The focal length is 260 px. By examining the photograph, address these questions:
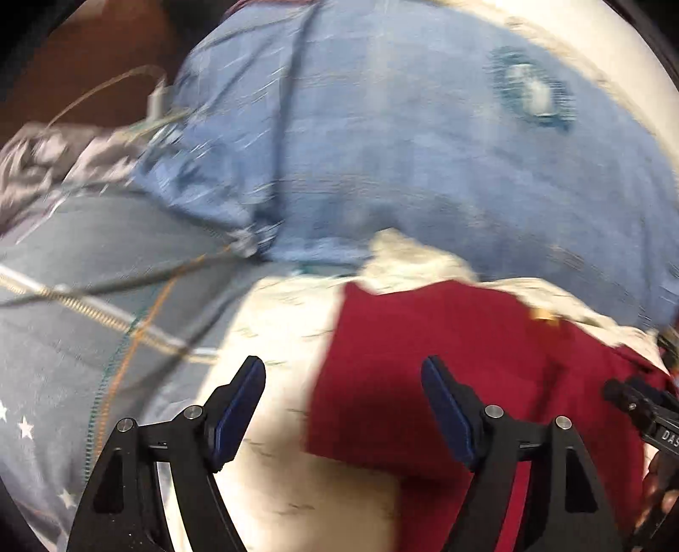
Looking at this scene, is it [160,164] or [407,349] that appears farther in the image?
[160,164]

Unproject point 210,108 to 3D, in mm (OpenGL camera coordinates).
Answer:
(-215, 292, -319)

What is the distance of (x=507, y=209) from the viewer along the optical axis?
29.1 cm

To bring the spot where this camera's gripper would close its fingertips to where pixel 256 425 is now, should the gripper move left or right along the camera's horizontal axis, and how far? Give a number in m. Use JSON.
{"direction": "left", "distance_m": 0.065}

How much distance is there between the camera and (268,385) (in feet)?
0.668

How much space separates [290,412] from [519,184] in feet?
1.233

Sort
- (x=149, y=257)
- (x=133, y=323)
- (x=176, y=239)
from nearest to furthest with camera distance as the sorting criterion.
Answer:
1. (x=133, y=323)
2. (x=149, y=257)
3. (x=176, y=239)

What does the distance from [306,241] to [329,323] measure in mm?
160

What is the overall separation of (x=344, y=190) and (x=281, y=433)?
0.945 ft

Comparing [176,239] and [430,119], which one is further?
[430,119]

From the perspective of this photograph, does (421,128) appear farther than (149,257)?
Yes

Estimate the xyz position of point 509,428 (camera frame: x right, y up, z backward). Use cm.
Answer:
(5.0, -4.2, -5.8)

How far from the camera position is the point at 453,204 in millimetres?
307

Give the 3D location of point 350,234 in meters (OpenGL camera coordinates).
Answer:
(0.013, 0.073, -0.361)

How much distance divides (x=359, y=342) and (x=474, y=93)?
346mm

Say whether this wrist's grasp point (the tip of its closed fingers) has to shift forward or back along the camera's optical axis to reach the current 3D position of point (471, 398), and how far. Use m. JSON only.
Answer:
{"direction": "back", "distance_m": 0.054}

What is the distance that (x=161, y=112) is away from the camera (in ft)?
1.036

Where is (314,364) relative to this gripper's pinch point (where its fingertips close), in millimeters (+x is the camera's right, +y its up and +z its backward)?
(-23, -31, -88)

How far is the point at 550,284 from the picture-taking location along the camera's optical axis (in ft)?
0.982

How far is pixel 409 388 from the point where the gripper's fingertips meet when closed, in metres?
0.070

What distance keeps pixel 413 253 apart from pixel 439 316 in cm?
12.8

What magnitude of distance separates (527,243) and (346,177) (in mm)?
266

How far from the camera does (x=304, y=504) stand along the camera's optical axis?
12.6 cm

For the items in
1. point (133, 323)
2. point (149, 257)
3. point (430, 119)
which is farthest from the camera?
point (430, 119)

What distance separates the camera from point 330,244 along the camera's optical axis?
373mm

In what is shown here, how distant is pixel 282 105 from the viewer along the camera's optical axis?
11.59 inches

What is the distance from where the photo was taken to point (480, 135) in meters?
0.269
